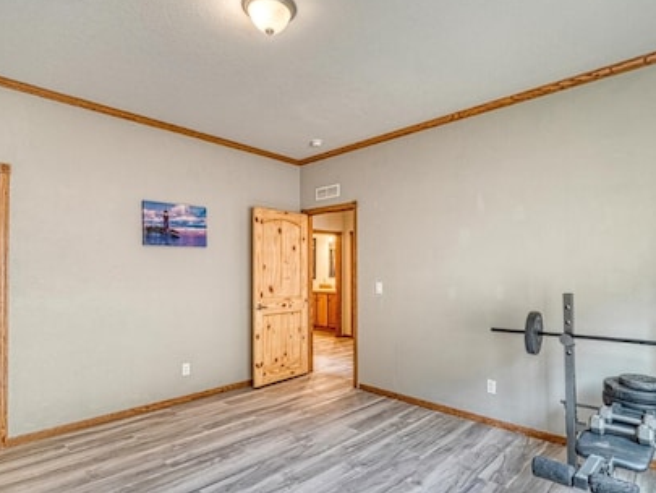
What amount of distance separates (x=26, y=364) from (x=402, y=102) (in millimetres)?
3825

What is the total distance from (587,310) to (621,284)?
296 millimetres

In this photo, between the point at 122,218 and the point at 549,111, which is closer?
the point at 549,111

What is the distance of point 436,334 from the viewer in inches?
153

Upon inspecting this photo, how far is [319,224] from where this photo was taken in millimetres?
8422

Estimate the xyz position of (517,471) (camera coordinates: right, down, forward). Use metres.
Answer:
(1.32, 1.56, 2.58)

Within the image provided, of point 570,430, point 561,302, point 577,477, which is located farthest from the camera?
point 561,302

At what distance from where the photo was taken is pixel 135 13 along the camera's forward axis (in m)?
2.50

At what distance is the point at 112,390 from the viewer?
3.77 metres

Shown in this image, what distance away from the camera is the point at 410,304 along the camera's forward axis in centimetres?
414

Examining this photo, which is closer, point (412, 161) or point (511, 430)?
point (511, 430)

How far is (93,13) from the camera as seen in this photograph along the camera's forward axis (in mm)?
2524

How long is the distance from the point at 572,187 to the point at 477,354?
164cm

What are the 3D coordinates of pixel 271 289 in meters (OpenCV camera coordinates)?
(-0.67, 0.55, 4.96)

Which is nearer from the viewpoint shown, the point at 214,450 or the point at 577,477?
the point at 577,477

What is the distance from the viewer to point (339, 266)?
8.47m

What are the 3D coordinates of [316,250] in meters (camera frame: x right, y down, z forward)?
(-0.21, 0.14, 9.39)

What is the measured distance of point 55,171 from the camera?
11.9 feet

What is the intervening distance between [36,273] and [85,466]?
1.60 metres

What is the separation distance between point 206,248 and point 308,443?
2.41 m

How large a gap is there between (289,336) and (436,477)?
2850mm

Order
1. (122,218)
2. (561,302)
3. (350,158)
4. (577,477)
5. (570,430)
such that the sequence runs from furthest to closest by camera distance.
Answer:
(350,158), (122,218), (561,302), (570,430), (577,477)

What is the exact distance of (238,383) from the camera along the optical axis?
4.69 metres
